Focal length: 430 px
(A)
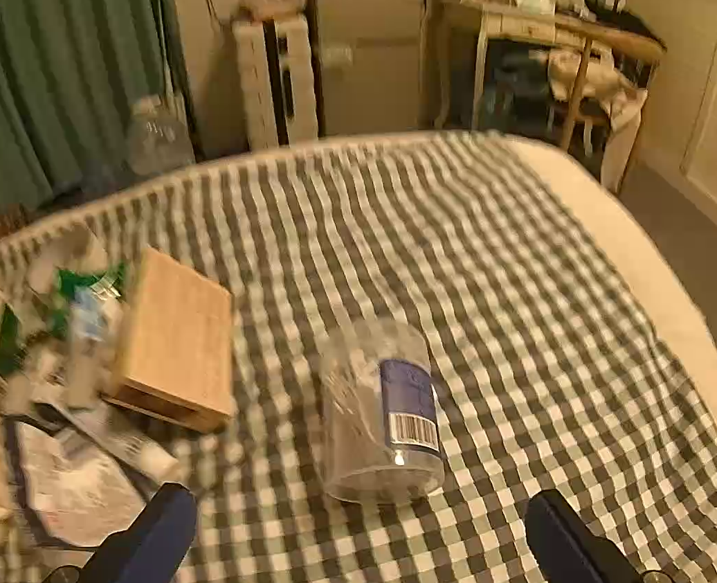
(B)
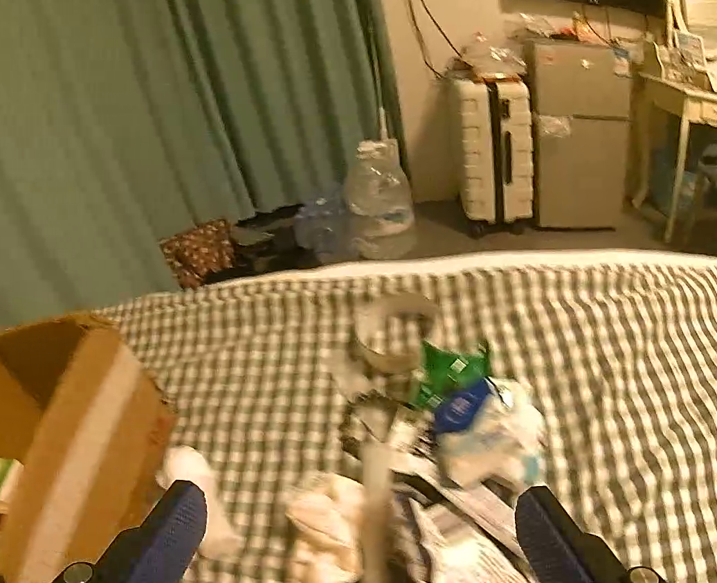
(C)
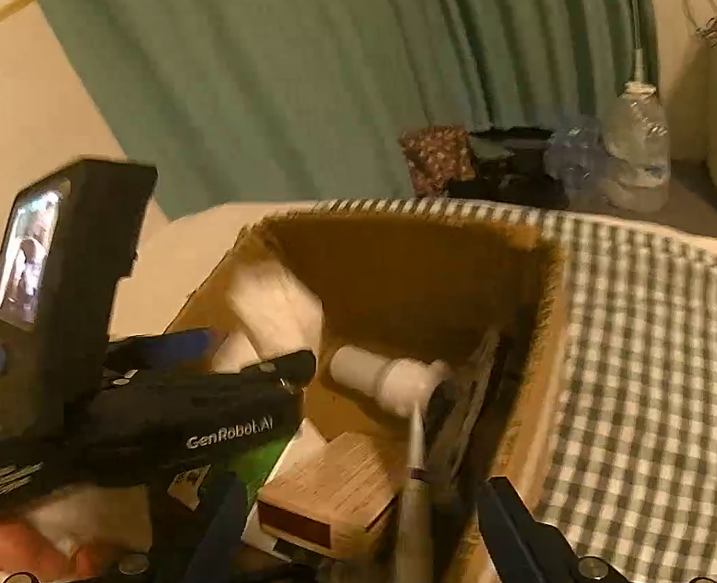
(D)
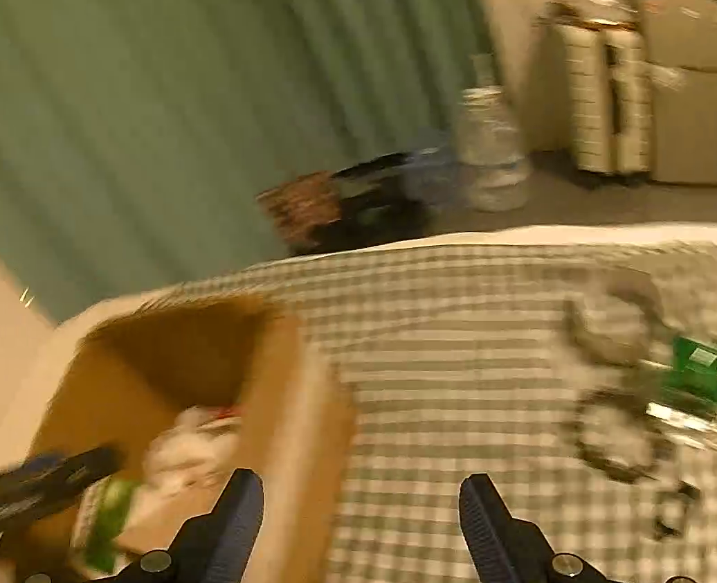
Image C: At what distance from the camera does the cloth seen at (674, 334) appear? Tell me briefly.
10.3 inches or so.

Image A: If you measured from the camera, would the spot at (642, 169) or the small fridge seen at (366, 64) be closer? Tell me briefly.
It's the small fridge seen at (366, 64).

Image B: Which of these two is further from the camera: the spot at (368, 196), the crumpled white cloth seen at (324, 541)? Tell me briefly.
The more distant is the spot at (368, 196).

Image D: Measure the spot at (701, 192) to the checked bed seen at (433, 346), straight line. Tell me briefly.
I get 64.7 inches.

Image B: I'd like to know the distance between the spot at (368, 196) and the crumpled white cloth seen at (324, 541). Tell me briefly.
54.8 inches

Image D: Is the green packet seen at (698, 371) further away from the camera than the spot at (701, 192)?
no

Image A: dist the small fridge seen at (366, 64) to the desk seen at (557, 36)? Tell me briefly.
About 30.5 inches.

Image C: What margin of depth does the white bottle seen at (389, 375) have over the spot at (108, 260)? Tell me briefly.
The white bottle seen at (389, 375) sits 7.6 inches further back.

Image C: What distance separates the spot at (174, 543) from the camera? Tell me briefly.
Close to 2.6 inches.

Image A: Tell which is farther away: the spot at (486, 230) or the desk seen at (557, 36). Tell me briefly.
The desk seen at (557, 36) is farther.

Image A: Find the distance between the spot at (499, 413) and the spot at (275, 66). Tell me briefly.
About 58.1 inches.

